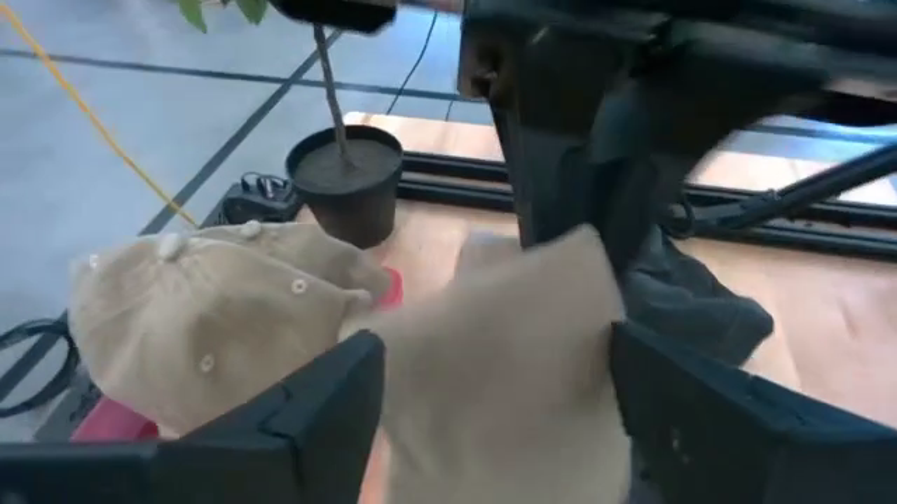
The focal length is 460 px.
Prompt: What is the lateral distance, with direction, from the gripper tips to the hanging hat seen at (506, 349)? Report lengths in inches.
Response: right by 0.1 inches

